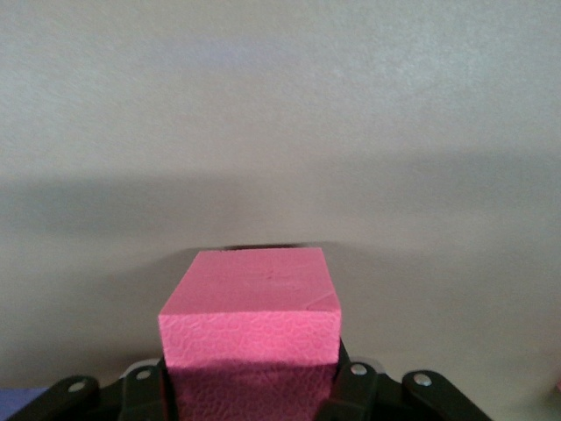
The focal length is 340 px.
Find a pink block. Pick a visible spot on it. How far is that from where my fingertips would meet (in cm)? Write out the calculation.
Where the fingertips would meet: at (260, 335), depth ≈ 16.4 cm
Pink block: at (250, 320), depth ≈ 10.6 cm
Ahead = object depth − fingertip depth = 10.6 − 16.4 = -5.8 cm
Right of the fingertips ≈ 0.1 cm
Down from the fingertips ≈ -2.6 cm
Distance = √(ahead² + right² + down²) = √((-5.8)² + 0.1² + (-2.6)²) = 6.4 cm
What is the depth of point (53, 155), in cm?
16.6
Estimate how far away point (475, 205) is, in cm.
18.3
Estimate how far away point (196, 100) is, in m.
0.163
